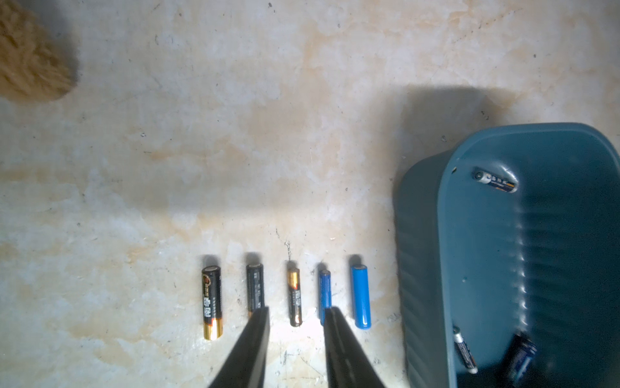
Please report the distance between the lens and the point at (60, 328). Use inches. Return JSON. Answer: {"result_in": 6}
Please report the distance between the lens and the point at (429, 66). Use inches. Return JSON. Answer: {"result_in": 8}
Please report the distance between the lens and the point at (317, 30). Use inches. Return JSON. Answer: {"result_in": 8}
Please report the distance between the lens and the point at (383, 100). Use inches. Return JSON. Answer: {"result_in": 8}
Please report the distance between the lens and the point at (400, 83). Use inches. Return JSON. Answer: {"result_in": 8}
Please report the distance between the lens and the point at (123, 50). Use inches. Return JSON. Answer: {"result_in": 7}
